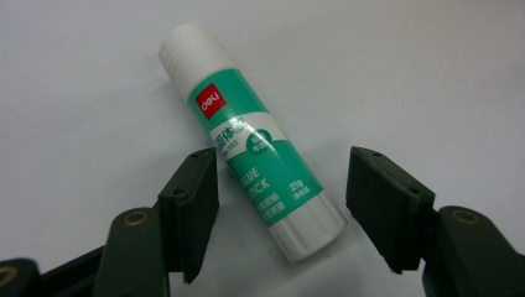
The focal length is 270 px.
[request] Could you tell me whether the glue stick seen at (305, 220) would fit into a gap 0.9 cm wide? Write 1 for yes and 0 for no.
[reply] 0
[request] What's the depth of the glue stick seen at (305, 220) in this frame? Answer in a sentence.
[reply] The camera is separated from the glue stick seen at (305, 220) by 8.8 cm.
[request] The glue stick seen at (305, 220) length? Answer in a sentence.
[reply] The length of the glue stick seen at (305, 220) is about 9.7 cm.
